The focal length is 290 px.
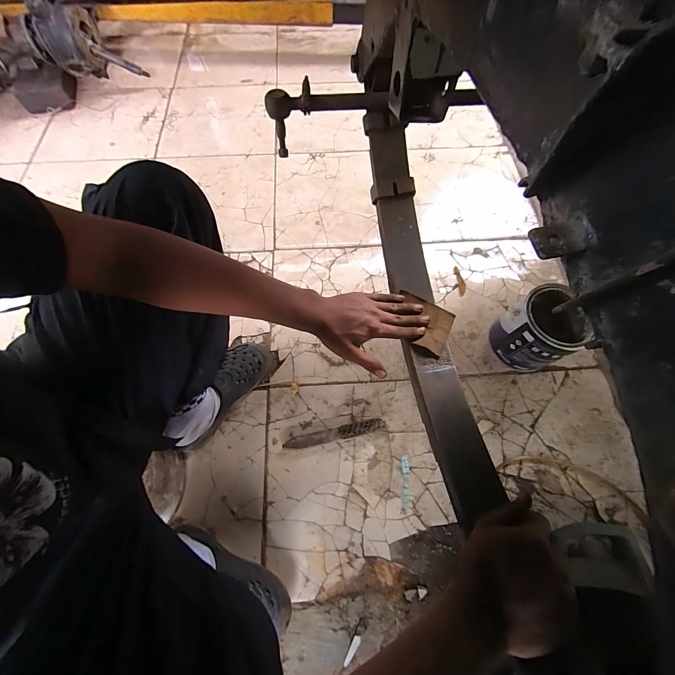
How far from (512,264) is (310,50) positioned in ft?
3.964

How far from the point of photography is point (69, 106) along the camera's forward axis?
94.8 cm

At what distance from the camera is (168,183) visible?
0.365 meters

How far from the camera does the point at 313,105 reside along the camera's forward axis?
0.475 metres

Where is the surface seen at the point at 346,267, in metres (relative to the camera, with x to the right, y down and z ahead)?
(0.026, -0.194, 0.815)

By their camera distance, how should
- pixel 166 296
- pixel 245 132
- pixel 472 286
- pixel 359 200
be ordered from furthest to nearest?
pixel 245 132, pixel 359 200, pixel 472 286, pixel 166 296

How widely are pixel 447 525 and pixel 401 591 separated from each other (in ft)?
0.477

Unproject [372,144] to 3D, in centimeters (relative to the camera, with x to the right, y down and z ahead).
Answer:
(5.9, -32.7, 49.6)

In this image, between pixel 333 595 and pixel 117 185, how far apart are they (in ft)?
2.395

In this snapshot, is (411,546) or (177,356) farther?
(411,546)

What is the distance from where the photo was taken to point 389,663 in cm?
23.6

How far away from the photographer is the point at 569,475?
1.954 ft

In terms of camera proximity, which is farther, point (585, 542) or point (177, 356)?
point (585, 542)

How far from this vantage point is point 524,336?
0.597 meters

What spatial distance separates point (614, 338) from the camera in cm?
15.0

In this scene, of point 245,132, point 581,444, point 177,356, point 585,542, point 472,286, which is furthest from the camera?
point 245,132

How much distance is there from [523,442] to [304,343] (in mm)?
536

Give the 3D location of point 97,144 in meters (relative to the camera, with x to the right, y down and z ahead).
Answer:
(-0.788, -0.631, 0.960)

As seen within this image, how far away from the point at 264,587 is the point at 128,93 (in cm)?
149.7

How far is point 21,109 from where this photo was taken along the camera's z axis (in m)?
0.942

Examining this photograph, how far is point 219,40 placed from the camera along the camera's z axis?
117.2 centimetres

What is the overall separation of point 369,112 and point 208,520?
2.579 feet

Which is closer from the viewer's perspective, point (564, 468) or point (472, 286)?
point (564, 468)
